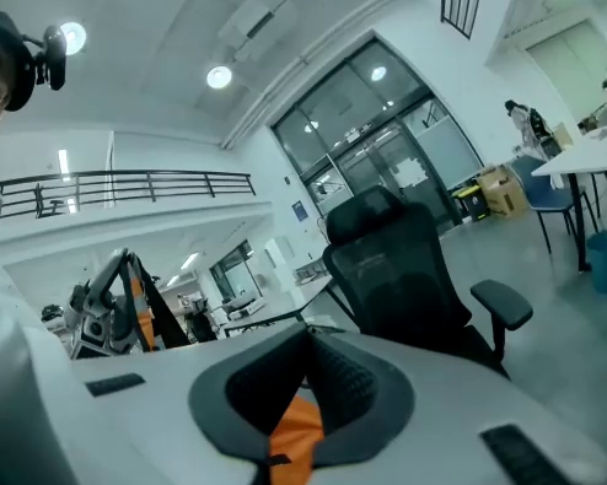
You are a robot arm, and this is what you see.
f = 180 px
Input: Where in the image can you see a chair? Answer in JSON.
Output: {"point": [397, 278]}
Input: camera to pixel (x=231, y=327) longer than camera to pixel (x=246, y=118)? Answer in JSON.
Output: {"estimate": false}
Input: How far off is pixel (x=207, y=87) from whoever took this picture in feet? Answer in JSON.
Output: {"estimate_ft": 11.7}
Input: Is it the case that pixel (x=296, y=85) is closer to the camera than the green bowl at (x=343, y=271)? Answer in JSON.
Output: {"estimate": null}
